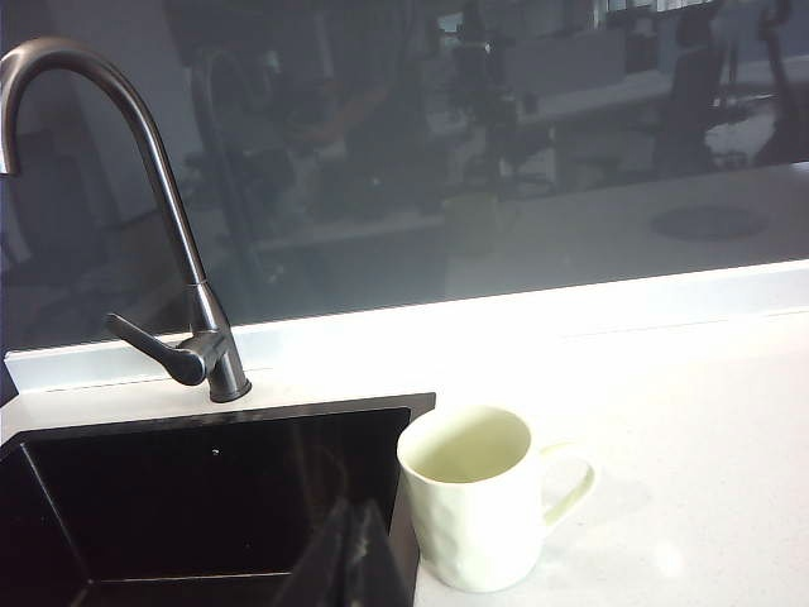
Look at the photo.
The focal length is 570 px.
[INFO] width of the mug in scene: 5 in.
